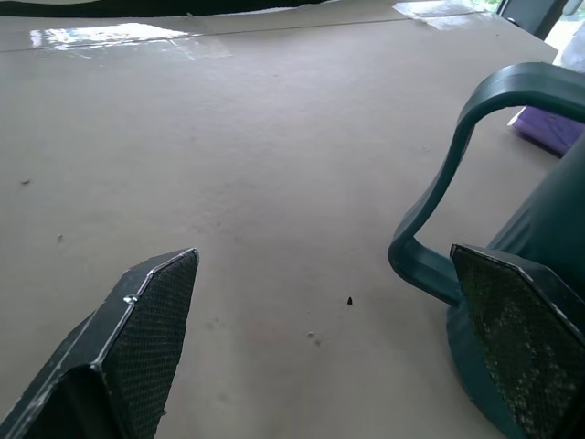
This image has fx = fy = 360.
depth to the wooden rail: not in frame
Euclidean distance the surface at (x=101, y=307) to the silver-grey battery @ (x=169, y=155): no silver-grey battery in view
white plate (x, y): no white plate in view
the surface at (x=402, y=390) depth: 11 centimetres
the teal loop handle depth value: 9 centimetres
the surface at (x=354, y=54) / the surface at (x=143, y=331) distance: 27 centimetres
